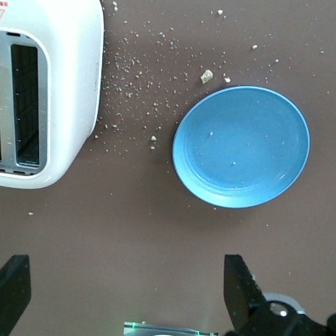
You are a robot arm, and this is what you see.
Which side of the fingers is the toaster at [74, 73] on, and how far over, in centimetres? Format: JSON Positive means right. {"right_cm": -6.3}
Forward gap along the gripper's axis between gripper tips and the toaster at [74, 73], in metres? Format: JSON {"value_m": 0.170}
